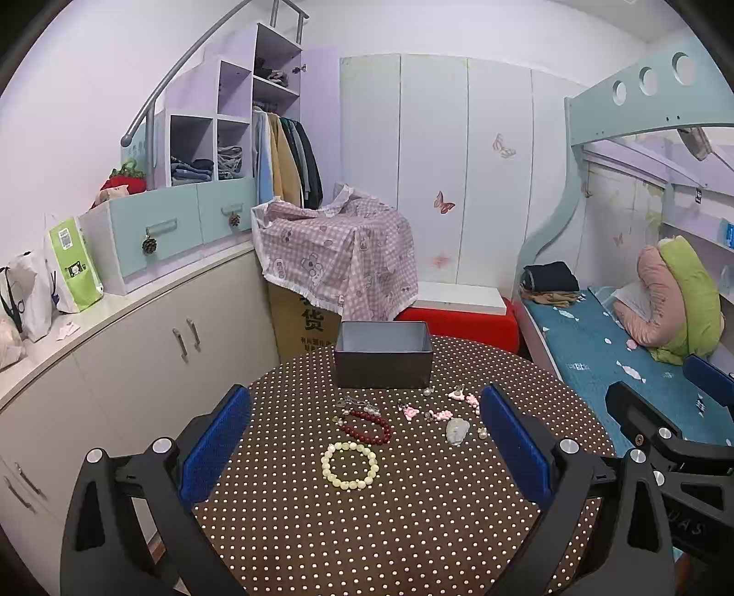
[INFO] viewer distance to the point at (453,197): 1.52 m.
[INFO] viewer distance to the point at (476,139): 1.33 m.
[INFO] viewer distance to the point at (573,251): 1.42 m.
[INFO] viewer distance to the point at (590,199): 1.25 m.
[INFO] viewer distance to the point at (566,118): 1.08 m.
